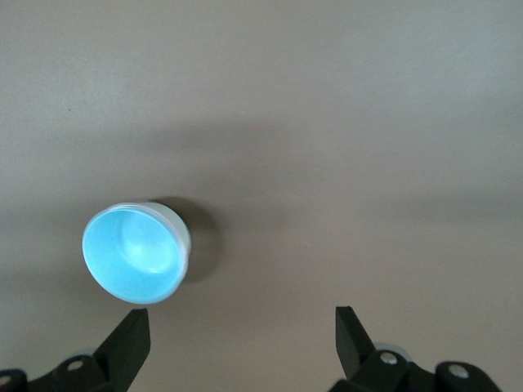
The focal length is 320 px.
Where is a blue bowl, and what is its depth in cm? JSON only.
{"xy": [135, 251], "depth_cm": 39.8}
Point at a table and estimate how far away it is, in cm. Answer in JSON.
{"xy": [368, 162], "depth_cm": 35.0}
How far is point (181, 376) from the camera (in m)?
0.48
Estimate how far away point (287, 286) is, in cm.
40.9
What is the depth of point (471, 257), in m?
0.36
